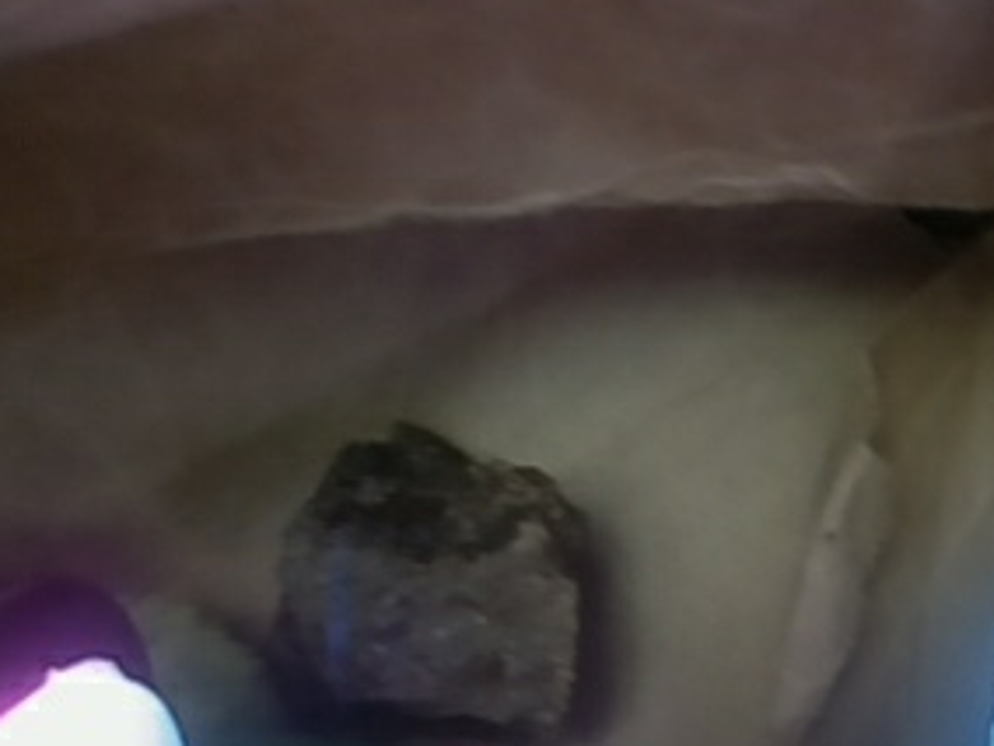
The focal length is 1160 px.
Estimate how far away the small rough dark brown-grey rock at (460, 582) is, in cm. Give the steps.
Real size ≈ 2.7 cm
Edges: (280, 555), (581, 600)
Size in the image = sqrt((581 - 280)^2 + (600 - 555)^2) = 304 px
Distance = focal length * real size / size in the image = 1160 * 2.7 / 304 = 10.3 cm
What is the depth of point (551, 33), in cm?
7.7
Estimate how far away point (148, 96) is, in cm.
8.0
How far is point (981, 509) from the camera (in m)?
0.120
